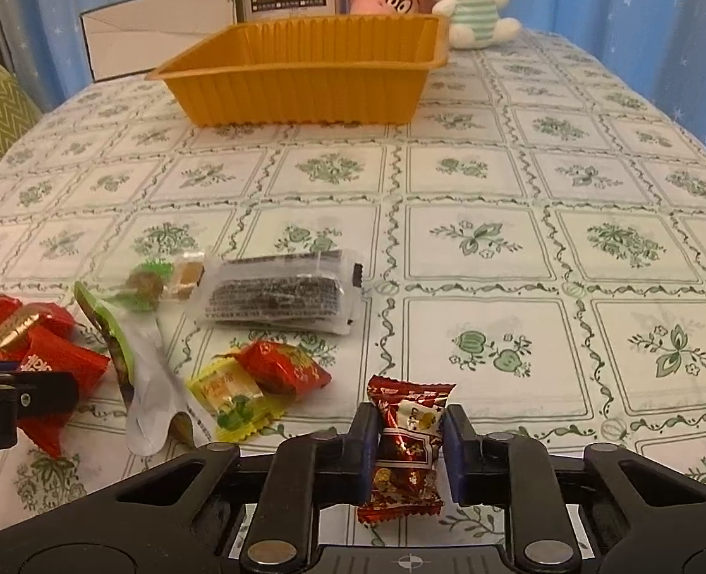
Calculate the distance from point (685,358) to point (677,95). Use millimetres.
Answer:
823 mm
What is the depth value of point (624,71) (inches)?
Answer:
29.9 in
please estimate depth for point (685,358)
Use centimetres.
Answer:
19.8 cm
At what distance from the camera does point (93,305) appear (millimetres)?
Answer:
211 mm
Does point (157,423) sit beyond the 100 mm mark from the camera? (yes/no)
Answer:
yes
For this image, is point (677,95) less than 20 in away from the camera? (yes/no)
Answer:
no
